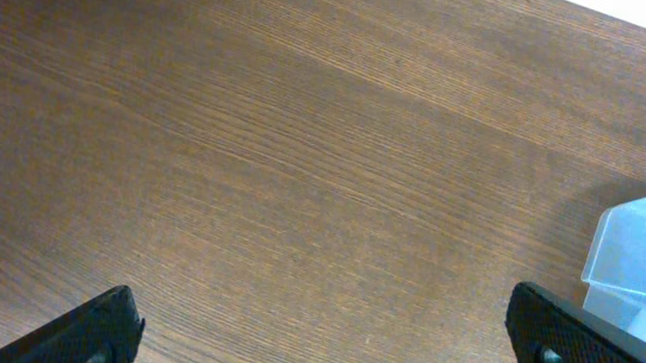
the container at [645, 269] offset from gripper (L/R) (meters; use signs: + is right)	0.25
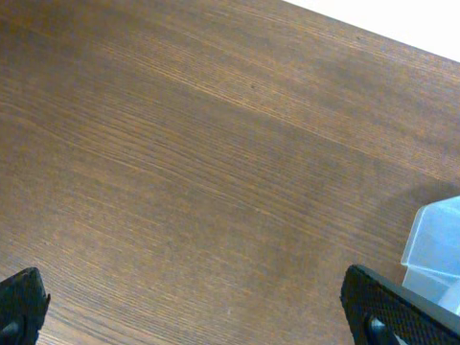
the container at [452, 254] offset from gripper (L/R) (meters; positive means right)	0.25
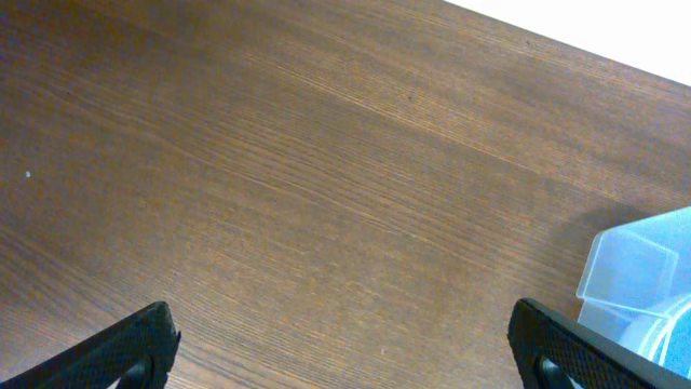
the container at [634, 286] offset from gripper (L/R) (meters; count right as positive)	0.25
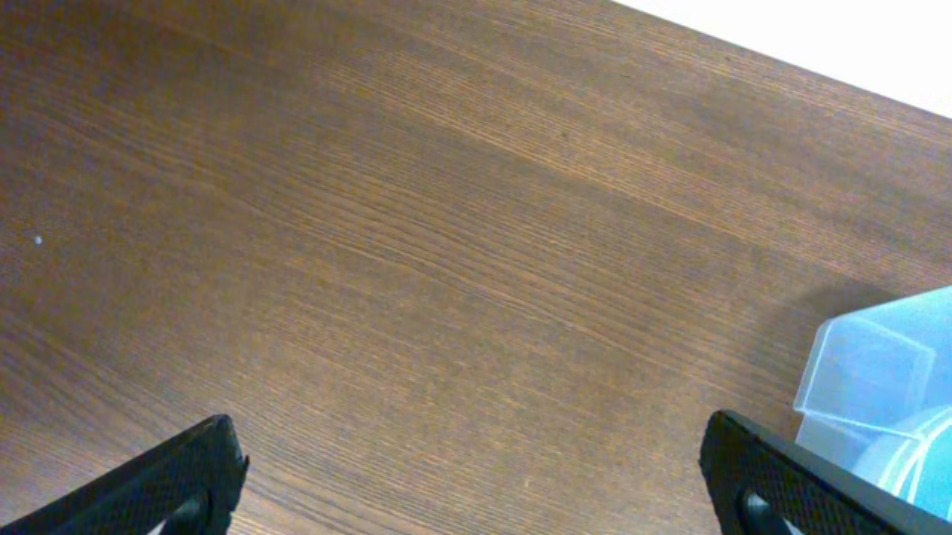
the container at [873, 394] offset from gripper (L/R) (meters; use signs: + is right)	0.25
